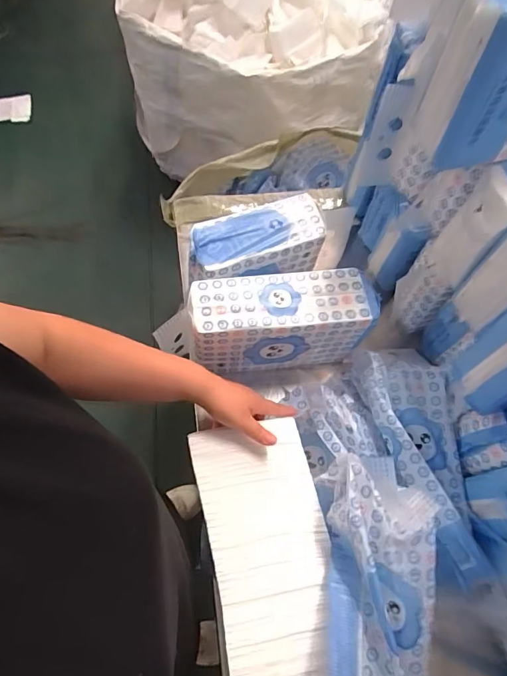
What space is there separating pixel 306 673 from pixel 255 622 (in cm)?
7.7

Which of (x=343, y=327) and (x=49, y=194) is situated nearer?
(x=343, y=327)

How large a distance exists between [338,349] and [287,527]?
29.0 cm

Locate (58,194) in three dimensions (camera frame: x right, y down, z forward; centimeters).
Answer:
(-85.3, -61.4, 185.7)

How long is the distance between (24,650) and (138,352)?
34.1 cm

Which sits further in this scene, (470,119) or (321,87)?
(321,87)

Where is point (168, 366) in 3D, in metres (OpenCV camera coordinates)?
(-0.108, 0.038, 0.524)

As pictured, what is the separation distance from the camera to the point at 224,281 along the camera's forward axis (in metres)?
0.60

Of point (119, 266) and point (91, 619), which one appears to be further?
point (119, 266)

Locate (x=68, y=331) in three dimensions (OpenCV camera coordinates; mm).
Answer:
(-206, -5, 460)

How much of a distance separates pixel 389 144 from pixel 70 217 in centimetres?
163.4

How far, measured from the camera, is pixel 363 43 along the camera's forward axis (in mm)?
1413

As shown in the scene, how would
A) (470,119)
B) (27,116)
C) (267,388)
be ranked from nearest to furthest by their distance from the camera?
1. (470,119)
2. (267,388)
3. (27,116)

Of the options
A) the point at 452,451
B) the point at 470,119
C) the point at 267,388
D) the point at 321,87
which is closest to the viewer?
the point at 470,119

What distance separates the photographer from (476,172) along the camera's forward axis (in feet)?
1.78

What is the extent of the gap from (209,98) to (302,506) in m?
1.25

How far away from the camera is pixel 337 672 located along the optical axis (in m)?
0.41

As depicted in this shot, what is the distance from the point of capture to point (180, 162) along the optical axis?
1.60 m

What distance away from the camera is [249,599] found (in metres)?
0.49

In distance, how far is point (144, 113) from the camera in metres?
1.50

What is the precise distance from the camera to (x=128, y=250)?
1.96 metres

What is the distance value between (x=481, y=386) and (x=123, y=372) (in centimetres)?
43.2

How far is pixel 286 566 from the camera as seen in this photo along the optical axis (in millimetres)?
509
